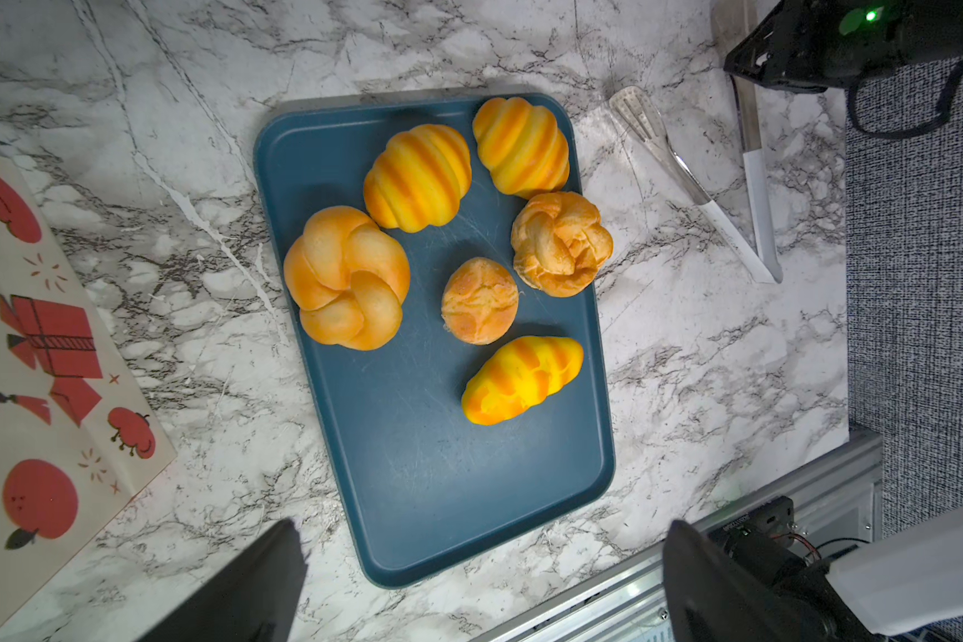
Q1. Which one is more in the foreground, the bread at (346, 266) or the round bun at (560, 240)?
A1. the bread

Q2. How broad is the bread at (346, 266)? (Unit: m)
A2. 0.085 m

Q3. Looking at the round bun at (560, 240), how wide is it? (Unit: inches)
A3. 3.1 in

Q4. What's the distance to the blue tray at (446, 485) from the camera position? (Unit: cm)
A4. 34.7 cm

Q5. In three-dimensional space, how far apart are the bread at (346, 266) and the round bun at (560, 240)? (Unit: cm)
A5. 16.8 cm

